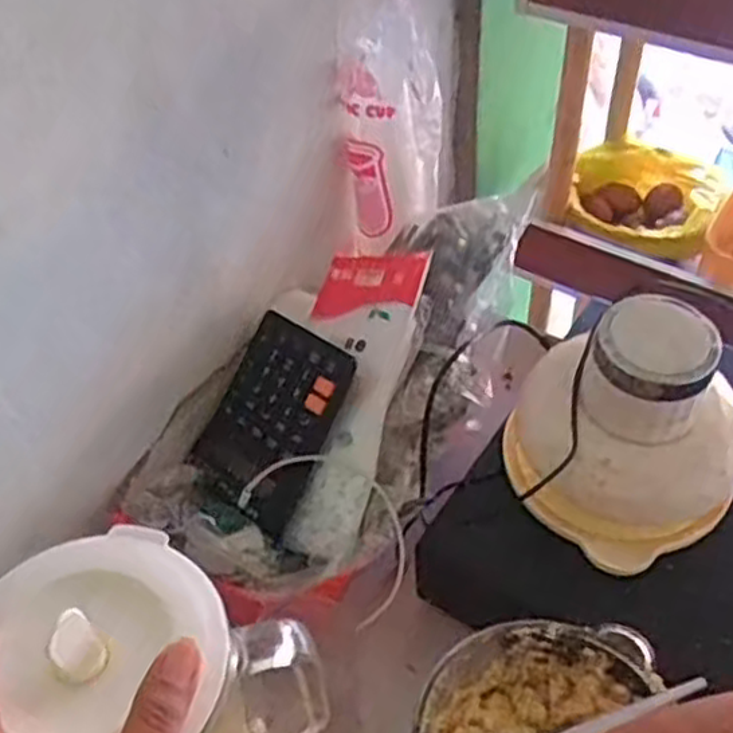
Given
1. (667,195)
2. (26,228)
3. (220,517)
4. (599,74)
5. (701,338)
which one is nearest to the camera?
(26,228)

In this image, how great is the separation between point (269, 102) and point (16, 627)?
0.48 metres

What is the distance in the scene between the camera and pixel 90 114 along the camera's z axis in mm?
549

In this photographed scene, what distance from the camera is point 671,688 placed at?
57.4cm

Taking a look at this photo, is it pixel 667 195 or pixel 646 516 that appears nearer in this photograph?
pixel 646 516

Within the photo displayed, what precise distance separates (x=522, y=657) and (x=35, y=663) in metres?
0.40

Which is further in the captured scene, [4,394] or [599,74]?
[599,74]

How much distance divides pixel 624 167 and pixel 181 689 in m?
0.88

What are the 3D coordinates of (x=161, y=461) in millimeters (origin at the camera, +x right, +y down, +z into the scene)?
(-172, 79, 726)

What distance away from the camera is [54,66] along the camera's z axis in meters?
0.51

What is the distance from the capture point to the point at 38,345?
0.59 metres

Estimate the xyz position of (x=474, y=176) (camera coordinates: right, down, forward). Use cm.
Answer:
(13.9, -24.5, 111.7)

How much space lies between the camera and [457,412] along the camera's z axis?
2.410ft

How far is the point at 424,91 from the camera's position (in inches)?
29.46

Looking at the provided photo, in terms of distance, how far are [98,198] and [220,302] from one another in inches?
6.91

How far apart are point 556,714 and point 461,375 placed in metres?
0.27

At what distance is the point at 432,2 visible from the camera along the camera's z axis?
850 millimetres

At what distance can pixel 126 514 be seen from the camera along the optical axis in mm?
687

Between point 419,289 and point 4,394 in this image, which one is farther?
point 419,289

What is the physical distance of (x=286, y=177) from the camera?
2.482 ft

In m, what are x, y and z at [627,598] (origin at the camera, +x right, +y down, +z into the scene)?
(0.225, 0.200, 0.752)

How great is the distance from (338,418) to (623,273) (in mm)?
415

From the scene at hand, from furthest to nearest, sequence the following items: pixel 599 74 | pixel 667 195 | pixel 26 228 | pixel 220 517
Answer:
1. pixel 599 74
2. pixel 667 195
3. pixel 220 517
4. pixel 26 228
